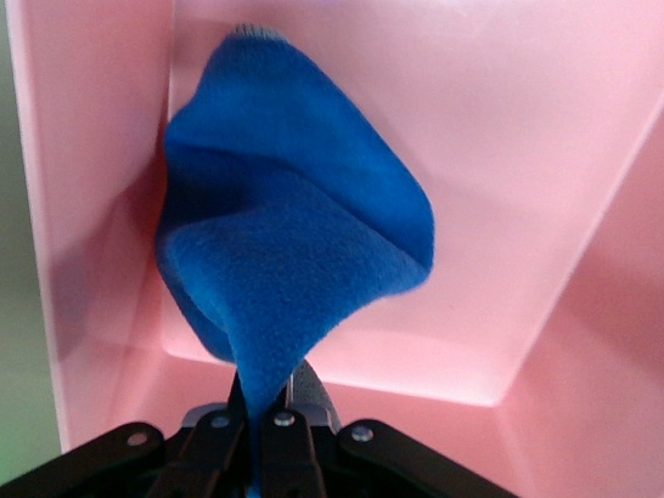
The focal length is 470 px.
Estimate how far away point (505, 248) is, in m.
0.249
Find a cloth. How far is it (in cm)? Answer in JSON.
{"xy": [286, 232], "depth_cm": 15.7}
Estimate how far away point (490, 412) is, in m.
0.301
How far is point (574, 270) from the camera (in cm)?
25.0
